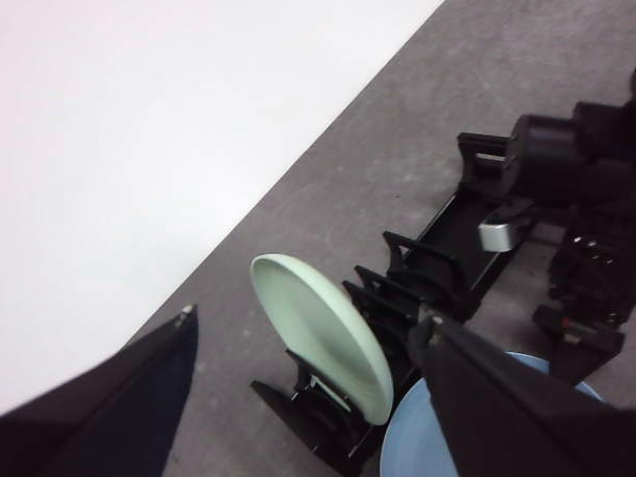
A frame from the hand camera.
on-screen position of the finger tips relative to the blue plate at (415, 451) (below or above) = above
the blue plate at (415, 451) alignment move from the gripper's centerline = 4 in right, 12 in down
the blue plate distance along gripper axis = 9 in
